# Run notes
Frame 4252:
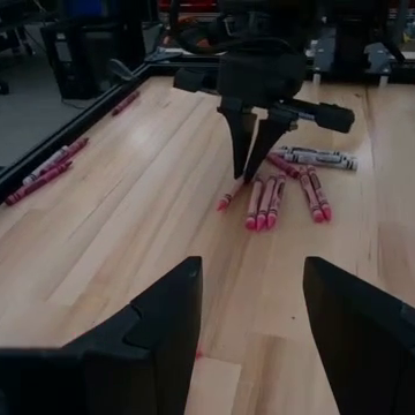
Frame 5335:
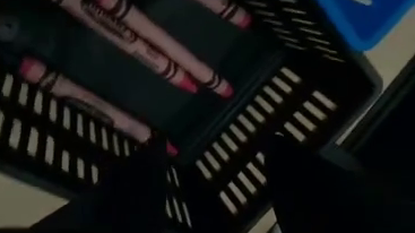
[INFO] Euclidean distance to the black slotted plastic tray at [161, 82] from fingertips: 7.7 cm
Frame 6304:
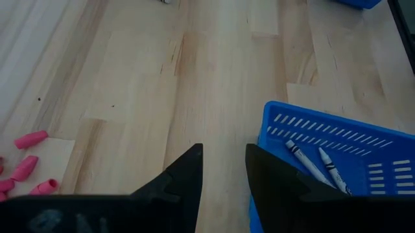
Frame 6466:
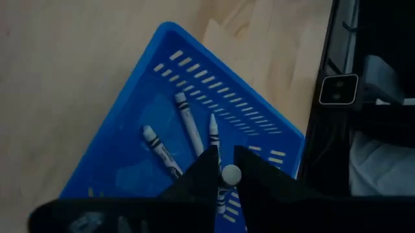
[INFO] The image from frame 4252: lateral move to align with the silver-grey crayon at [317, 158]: Right: 9.3 cm
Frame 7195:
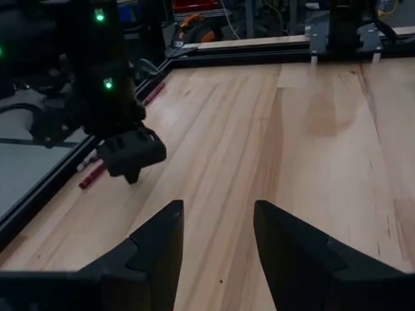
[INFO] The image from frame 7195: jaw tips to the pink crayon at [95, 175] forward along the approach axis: 26.8 cm
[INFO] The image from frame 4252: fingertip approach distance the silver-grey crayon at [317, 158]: 32.4 cm
